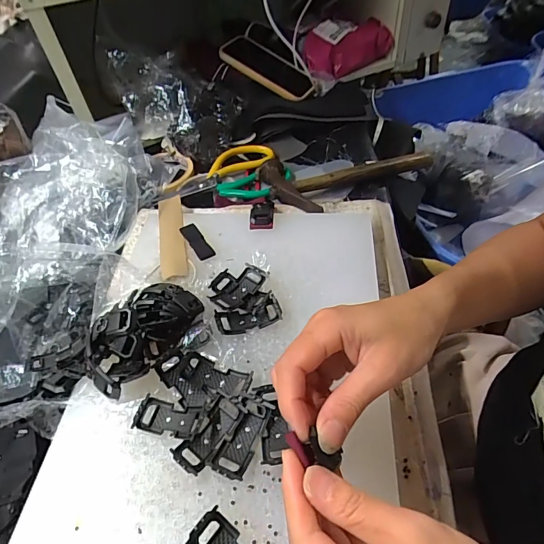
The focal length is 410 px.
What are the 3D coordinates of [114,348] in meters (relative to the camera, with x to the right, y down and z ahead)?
(-0.132, 0.065, 0.341)

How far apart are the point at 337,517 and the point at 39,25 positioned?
61.7 cm

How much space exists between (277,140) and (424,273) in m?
0.30

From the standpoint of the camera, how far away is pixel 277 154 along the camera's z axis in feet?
2.03

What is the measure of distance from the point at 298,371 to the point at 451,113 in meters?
0.90

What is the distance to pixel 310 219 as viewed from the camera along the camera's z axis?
17.84 inches

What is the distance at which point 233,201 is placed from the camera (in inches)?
21.07

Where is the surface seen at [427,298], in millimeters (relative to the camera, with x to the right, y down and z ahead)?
(101, 17, 263)

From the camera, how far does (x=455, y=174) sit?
2.682ft

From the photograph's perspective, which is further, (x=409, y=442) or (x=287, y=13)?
(x=287, y=13)

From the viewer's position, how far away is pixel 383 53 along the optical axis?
0.75 metres

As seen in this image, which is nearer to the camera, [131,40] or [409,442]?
[409,442]

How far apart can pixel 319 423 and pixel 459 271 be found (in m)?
0.17

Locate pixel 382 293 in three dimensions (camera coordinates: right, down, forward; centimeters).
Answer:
(11.1, 2.1, 40.7)

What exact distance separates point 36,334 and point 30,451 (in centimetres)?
13.2

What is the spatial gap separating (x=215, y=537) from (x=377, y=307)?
18.0cm

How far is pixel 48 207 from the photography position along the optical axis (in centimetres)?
50.4

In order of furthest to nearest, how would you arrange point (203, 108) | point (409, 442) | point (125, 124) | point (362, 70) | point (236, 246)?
point (362, 70) > point (203, 108) > point (125, 124) > point (236, 246) > point (409, 442)

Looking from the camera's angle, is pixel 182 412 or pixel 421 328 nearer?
pixel 421 328

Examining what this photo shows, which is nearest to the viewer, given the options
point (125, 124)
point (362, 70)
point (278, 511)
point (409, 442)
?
point (278, 511)

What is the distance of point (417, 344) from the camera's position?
23.8 centimetres

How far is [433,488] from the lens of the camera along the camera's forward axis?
0.29 meters

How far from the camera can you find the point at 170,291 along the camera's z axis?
0.36 meters
